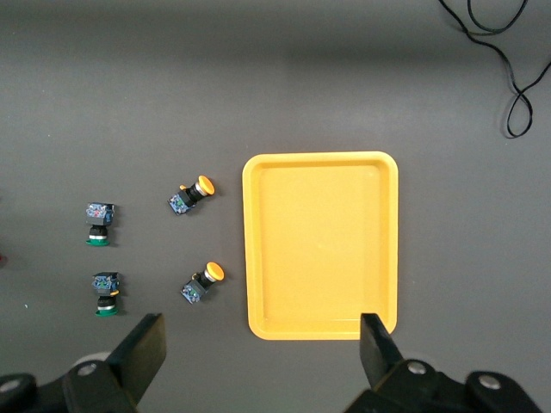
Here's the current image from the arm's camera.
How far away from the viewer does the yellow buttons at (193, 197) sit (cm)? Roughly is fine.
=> 59 centimeters
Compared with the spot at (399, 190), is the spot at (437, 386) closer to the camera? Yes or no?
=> Yes
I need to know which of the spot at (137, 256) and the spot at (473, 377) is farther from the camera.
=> The spot at (137, 256)
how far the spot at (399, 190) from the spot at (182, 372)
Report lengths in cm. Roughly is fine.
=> 54 centimeters
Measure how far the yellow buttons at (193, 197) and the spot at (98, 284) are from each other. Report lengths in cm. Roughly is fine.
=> 25 centimeters
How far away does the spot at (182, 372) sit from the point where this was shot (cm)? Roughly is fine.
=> 65 centimeters
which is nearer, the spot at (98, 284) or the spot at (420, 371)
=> The spot at (420, 371)
